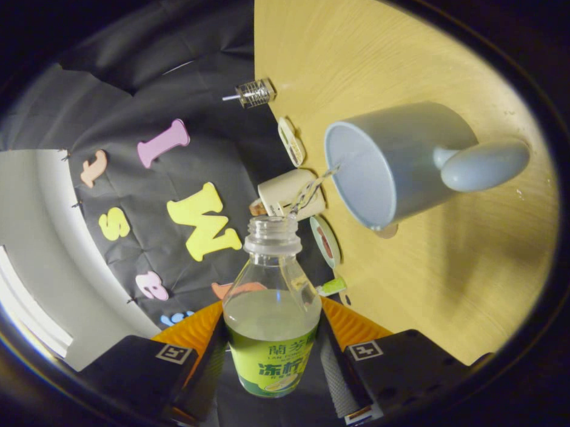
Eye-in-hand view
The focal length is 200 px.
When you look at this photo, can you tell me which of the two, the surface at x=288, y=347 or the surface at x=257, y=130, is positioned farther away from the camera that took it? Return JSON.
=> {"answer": "surface at x=257, y=130"}
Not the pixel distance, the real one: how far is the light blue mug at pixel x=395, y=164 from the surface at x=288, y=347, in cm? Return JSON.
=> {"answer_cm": 11.9}
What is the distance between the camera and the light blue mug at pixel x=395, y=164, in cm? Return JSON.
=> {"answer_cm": 6.6}
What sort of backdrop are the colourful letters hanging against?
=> Dark, creased black sheeting
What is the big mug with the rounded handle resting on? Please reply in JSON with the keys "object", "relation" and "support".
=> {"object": "mug", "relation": "on", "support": "light wood-coloured surface"}
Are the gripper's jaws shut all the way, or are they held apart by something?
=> Held apart, gripping a bottle
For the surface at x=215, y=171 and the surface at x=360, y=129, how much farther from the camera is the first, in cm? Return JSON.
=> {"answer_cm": 67.9}
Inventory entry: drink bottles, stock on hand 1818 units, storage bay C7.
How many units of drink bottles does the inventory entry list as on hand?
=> The entry lists 1818 units on hand.
